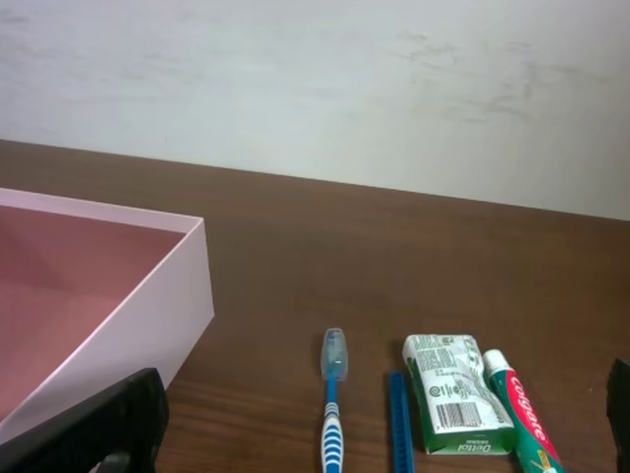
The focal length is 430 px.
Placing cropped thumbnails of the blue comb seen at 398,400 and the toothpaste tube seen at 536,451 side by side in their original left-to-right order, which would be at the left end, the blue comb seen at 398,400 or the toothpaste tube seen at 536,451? the blue comb
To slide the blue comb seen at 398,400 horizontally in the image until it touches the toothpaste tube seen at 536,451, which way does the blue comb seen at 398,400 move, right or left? right
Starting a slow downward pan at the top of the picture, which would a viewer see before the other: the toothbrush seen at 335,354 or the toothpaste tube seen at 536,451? the toothbrush
